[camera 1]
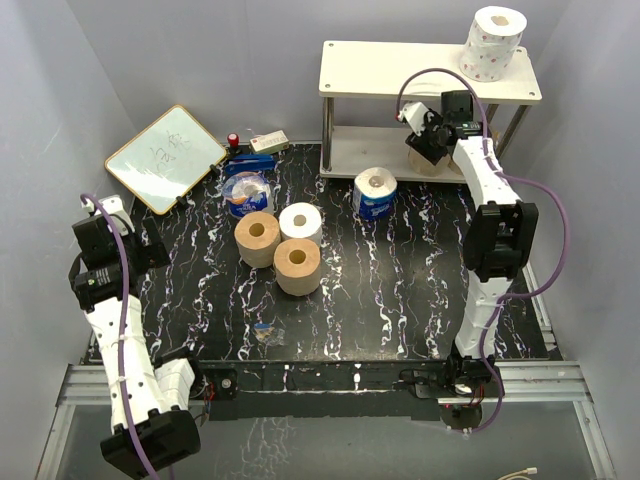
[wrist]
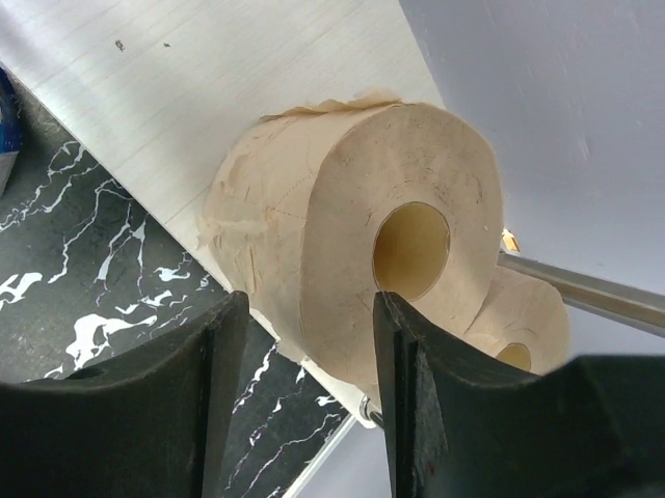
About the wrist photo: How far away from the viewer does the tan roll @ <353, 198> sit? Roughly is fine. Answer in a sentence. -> Looking through the camera, the tan roll @ <353, 198> is about 14 centimeters away.
